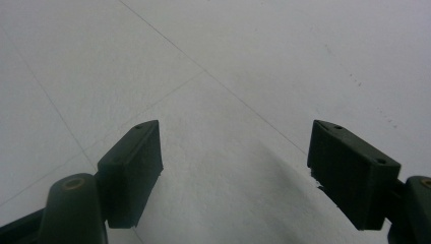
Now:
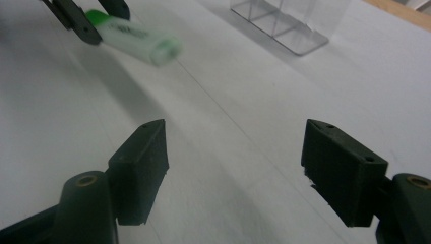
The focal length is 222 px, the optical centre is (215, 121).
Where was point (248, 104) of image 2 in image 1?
[180, 20]
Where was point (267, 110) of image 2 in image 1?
[200, 23]
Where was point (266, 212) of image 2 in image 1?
[193, 110]
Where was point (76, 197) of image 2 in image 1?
on the gripper
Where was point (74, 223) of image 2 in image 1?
on the gripper
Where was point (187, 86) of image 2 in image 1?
[115, 11]
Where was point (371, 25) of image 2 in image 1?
out of view
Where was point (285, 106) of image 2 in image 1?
[219, 18]
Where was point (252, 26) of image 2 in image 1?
out of view
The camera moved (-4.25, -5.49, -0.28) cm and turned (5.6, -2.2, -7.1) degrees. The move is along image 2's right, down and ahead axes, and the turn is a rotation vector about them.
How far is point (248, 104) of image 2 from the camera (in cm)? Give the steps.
Same point in image 1: (180, 20)
Lens distortion: small
Corrected for the turn = (180, 20) rotated by (-5.6, 2.2, 7.1) degrees = (201, 43)
Parallax in y = 43 - 104 = -61 px
Pixels from centre = 43 - 121 = -78 px
Depth = (focal length · move down - pixels from centre · move ahead) / parallax = (222 · (-5.49) - (-78) · (-0.28)) / (-61) = (-1218.78 - 21.84) / (-61) = -1240.62 / (-61) = 20.3 cm
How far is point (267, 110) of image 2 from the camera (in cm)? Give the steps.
Same point in image 1: (200, 23)
Lens distortion: small
Corrected for the turn = (200, 23) rotated by (-5.6, 2.2, 7.1) degrees = (219, 47)
Parallax in y = 47 - 110 = -63 px
Pixels from centre = 47 - 121 = -74 px
Depth = (focal length · move down - pixels from centre · move ahead) / parallax = (222 · (-5.49) - (-74) · (-0.28)) / (-63) = (-1218.78 - 20.72) / (-63) = -1239.5 / (-63) = 19.7 cm
